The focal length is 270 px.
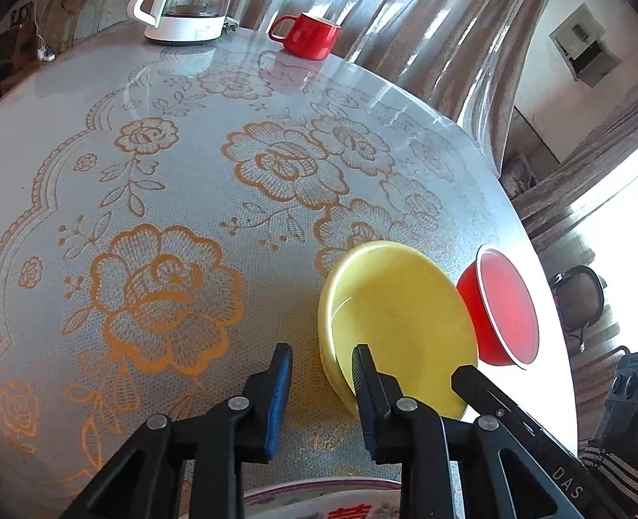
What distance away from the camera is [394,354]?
6.46 inches

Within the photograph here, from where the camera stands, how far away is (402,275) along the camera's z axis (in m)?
0.169

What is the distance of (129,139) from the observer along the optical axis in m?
0.164

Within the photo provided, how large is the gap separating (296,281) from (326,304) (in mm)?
52

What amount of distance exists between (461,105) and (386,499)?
5.615 ft

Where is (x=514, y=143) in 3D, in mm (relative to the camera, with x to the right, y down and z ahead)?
(1766, -1100, 1852)

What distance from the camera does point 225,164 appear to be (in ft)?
0.630

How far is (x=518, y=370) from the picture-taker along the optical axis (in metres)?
0.235

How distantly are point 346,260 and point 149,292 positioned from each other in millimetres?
106

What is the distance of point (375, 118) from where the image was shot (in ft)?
1.186

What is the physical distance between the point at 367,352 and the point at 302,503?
0.225 ft

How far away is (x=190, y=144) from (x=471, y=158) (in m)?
0.568

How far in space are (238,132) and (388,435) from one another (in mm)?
243

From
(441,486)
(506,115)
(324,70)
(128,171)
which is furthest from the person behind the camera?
(506,115)

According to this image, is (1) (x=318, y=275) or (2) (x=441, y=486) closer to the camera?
(2) (x=441, y=486)

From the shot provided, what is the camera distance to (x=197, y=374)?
0.379 ft

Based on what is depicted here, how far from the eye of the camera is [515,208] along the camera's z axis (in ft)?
6.045

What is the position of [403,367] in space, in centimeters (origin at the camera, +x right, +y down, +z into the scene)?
(5.5, 6.9, 16.0)

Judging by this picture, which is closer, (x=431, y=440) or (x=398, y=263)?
(x=431, y=440)

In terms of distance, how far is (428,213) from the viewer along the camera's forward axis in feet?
0.938

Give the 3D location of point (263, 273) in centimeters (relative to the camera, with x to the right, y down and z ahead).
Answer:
(-3.3, 0.8, 16.1)

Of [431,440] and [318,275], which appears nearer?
[431,440]

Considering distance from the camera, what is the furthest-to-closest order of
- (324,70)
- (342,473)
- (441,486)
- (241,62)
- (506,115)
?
(506,115) → (324,70) → (241,62) → (342,473) → (441,486)
